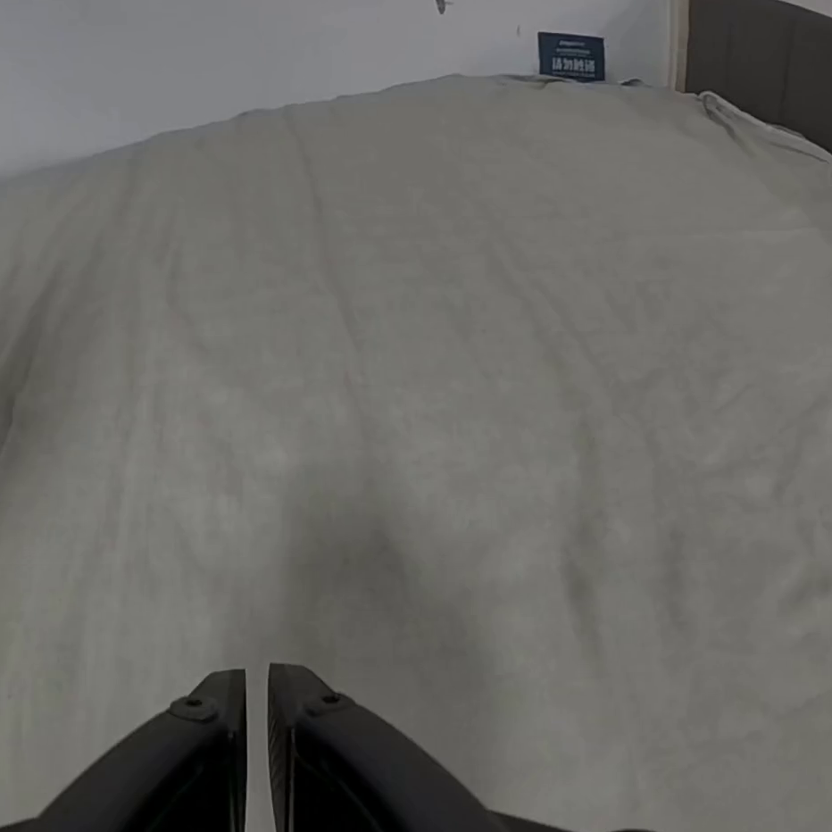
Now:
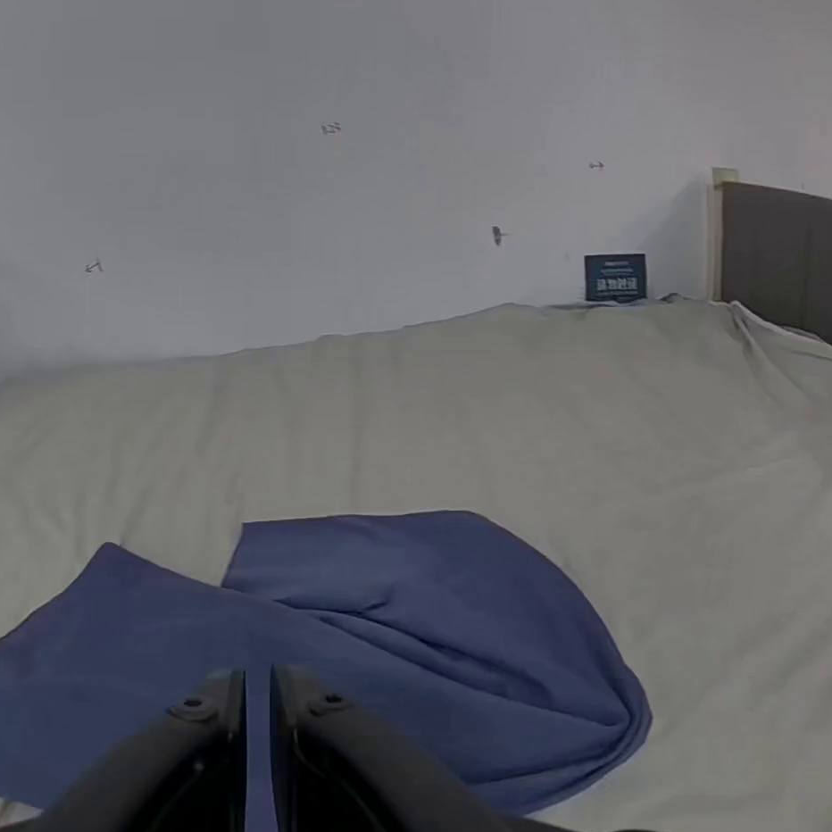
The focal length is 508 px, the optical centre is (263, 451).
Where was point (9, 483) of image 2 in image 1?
out of view
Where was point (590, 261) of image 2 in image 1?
[544, 38]
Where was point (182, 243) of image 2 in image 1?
[75, 32]
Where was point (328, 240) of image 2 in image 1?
[246, 11]
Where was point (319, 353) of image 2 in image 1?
[245, 124]
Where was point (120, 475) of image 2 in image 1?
[22, 269]
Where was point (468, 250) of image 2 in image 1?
[408, 20]
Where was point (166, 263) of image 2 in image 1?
[58, 57]
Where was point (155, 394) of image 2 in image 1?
[57, 189]
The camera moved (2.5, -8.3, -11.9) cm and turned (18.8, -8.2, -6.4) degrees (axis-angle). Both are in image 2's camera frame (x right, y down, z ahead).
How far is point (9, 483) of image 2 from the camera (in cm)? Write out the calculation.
In image 1: out of view, so can't triangulate
Depth by eye ≈ 74.8 cm
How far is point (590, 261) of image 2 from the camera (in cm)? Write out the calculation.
In image 1: (544, 38)
Lens distortion: too large to triangulate
Depth by eye ≈ 100.0 cm
